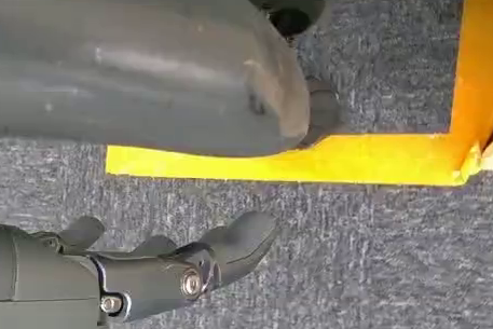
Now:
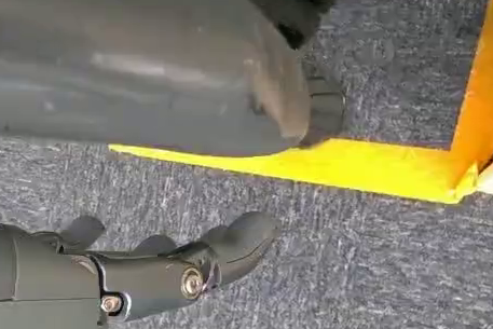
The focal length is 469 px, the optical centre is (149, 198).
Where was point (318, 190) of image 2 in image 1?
[323, 188]
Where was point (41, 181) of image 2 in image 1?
[40, 214]
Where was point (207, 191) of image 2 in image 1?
[211, 203]
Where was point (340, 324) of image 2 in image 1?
[363, 321]
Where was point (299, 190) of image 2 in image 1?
[304, 191]
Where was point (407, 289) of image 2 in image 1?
[427, 277]
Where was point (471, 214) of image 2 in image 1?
[480, 193]
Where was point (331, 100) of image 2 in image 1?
[324, 98]
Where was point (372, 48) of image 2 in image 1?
[357, 42]
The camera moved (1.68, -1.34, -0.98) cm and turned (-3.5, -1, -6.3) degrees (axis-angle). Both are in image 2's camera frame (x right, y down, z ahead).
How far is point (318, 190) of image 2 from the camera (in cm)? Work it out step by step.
In image 1: (323, 188)
Lens distortion: small
With the camera's turn undone = (323, 188) rotated by (3.5, 1, 6.3) degrees = (334, 179)
Shift in x = 334 - 318 = 16 px
Pixels from centre = 334 - 149 = 185 px
Depth = (focal length * move right - pixels from centre * move ahead) / shift = (469 * 1.68 - 185 * (-0.98)) / 16 = (787.92 - (-181.3)) / 16 = 969.22 / 16 = 60.6 cm
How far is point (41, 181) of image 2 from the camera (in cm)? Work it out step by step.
In image 1: (40, 214)
Lens distortion: small
With the camera's turn undone = (40, 214) rotated by (3.5, 1, 6.3) degrees = (49, 174)
Shift in x = 49 - 41 = 8 px, too small to triangulate
Depth: about 82.3 cm
